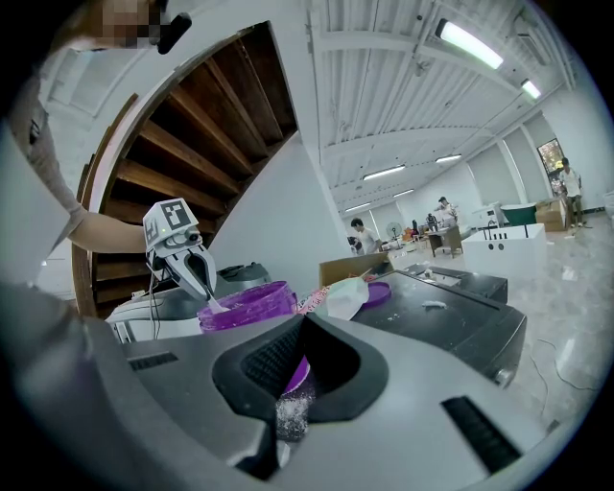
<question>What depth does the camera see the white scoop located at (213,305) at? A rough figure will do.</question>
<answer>Estimated at 0.2 meters.</answer>
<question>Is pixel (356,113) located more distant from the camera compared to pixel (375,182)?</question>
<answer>No.</answer>
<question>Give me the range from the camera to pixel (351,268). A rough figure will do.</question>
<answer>It's roughly 1.1 meters from the lens.</answer>
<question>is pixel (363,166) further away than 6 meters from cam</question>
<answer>No.</answer>
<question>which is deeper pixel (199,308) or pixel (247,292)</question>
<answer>It's pixel (199,308).</answer>
